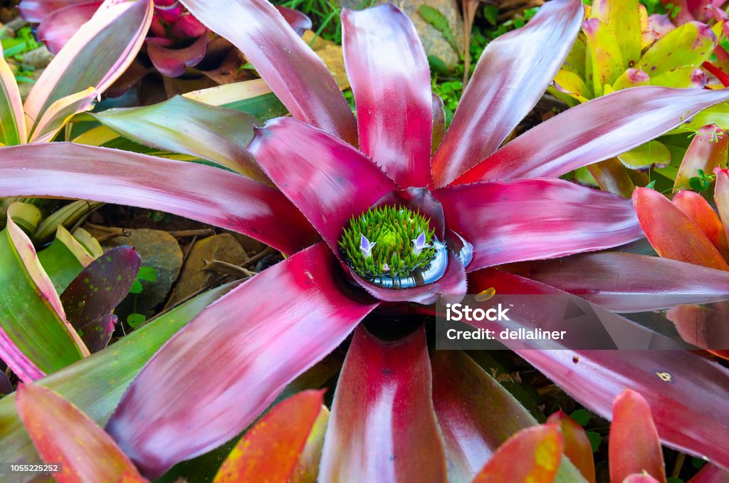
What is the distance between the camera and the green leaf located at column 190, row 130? 61.4 centimeters
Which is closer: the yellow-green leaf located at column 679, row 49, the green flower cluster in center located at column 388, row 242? the green flower cluster in center
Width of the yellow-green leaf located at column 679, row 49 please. 4.0 centimeters
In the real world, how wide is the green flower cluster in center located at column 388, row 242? 7.1 centimeters
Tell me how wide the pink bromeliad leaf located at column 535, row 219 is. 5.8 centimeters
